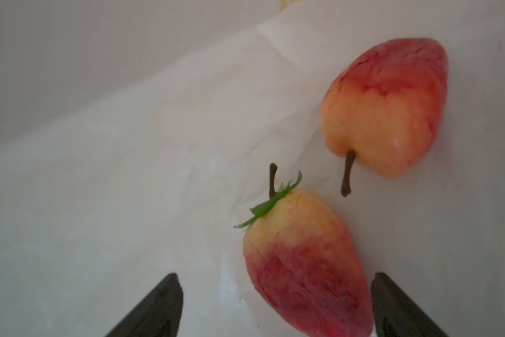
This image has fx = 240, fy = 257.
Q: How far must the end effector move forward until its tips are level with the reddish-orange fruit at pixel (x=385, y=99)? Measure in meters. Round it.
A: 0.04m
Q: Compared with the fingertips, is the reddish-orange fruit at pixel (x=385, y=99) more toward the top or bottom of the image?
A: top
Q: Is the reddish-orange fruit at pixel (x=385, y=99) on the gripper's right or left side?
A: right
